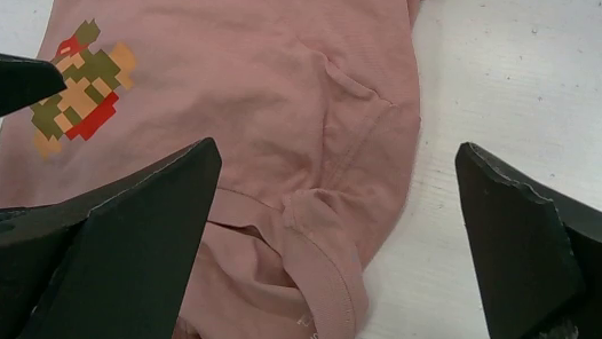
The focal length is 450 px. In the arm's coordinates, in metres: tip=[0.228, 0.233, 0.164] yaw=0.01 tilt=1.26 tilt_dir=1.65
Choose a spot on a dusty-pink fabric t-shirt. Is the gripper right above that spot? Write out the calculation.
Dusty-pink fabric t-shirt: pixel (242, 16)
Where the gripper would land: (392, 210)
Gap right in the image ≈ -0.099 m
Gap up in the image ≈ 0.131 m
Image right, in the arm's axes = (cos(yaw), sin(yaw)) = (cos(0.01), sin(0.01)) = (1.000, 0.010)
Image up, in the arm's axes = (-sin(yaw), cos(yaw)) = (-0.010, 1.000)
Move = gap right × image right + gap up × image up = -0.099 × (1.000, 0.010) + 0.131 × (-0.010, 1.000) = (-0.100, 0.130) m
New position = tip + move = (0.228, 0.233) + (-0.100, 0.130) = (0.128, 0.363) m
Length of the move = √((-0.100)² + 0.130²) = 0.164 m
Lined up (within 0.02 m)? 0.164 ≥ 0.02, so no
